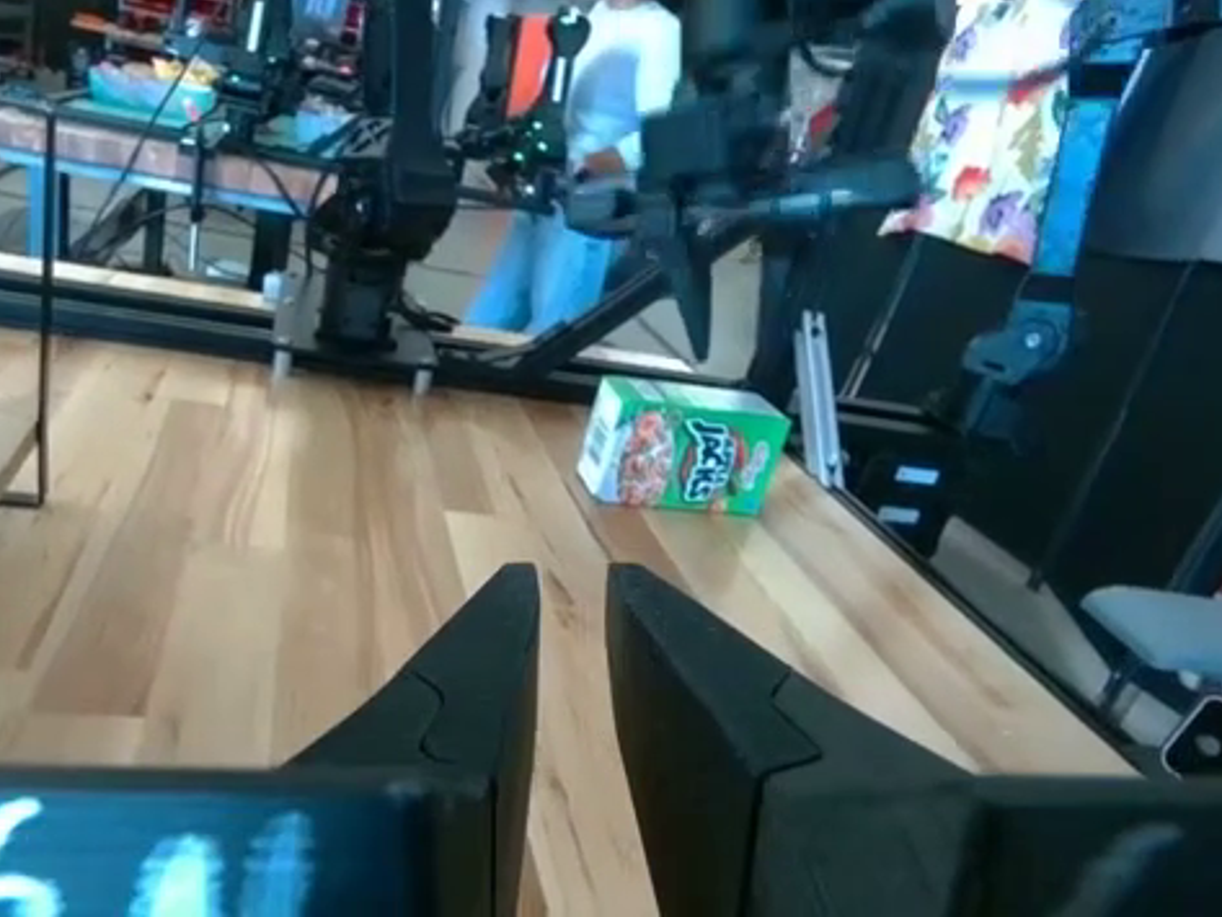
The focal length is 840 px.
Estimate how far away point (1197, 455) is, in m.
2.217
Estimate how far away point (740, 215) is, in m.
0.441
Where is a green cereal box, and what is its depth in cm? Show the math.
Position in the image: (683, 443)
Edges: (586, 436), (778, 458)
Apparent size = √((778 - 586)² + (458 - 436)²) = 193 px
Real size ≈ 12.8 cm
Distance = focal length × real size / apparent size = 840 × 12.8 / 193 = 55.7 cm
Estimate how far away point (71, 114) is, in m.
1.598
